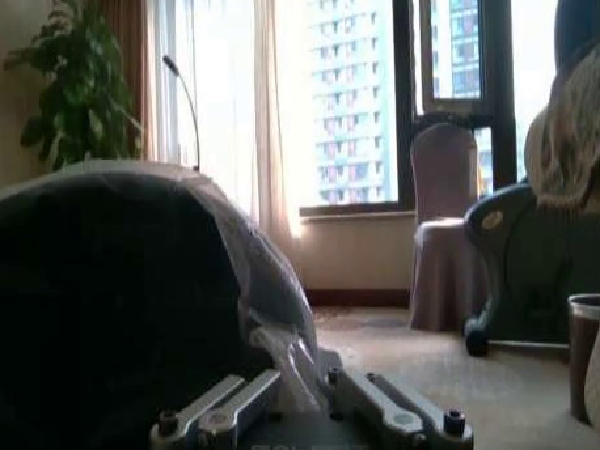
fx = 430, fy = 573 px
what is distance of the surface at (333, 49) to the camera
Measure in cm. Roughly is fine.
Approx. 310 cm
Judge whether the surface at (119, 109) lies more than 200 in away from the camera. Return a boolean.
False
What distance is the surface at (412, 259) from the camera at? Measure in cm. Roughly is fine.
Approx. 278 cm
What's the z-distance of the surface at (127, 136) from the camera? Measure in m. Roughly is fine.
Approx. 2.88 m
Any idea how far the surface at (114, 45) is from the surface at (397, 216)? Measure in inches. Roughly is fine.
Approx. 82 in
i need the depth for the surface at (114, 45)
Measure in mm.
Approx. 2837 mm
